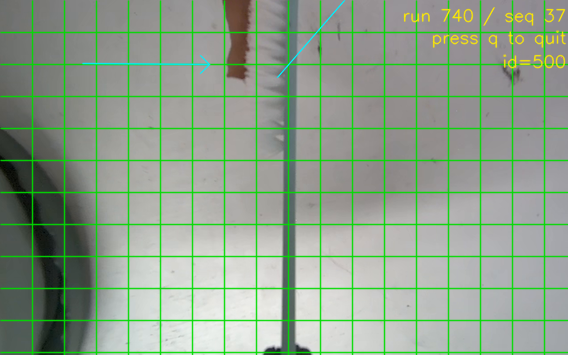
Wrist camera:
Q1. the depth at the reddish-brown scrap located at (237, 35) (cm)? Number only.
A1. 16.9

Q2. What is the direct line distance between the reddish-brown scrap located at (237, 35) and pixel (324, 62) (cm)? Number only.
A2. 4.9

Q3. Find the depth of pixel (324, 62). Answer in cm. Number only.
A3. 17.0

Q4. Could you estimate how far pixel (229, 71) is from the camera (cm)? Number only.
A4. 16.9

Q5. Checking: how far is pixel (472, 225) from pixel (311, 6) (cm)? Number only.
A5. 14.7

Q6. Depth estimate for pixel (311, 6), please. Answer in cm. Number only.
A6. 16.9

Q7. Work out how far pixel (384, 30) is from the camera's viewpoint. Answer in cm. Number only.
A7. 17.0

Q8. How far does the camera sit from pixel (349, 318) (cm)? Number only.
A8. 17.6

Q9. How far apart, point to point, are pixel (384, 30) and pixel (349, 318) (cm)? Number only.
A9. 15.4

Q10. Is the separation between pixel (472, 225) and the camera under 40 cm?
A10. Yes.

